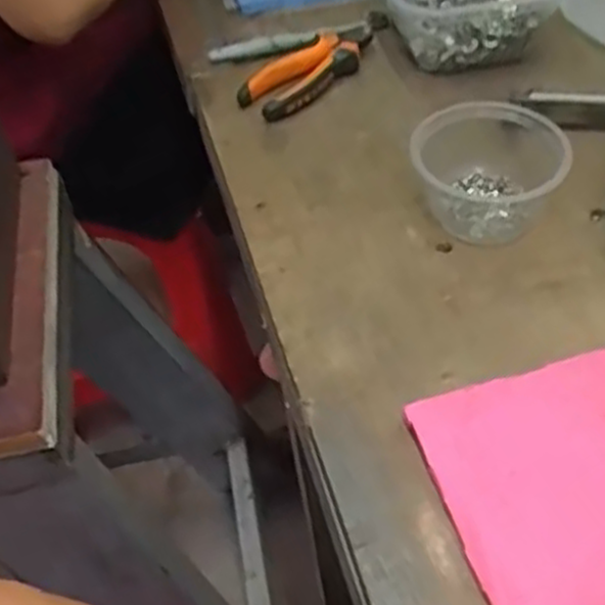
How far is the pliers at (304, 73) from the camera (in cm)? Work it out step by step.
Edges: (239, 107), (372, 31)
Actual size across the line of sight ~ 14.0 cm
Apparent size = sqrt((372 - 239)**2 + (107 - 31)**2) = 153 px
Focal length ~ 820 px
Distance = focal length * actual size / apparent size = 820 * 14.0 / 153 = 75.0 cm
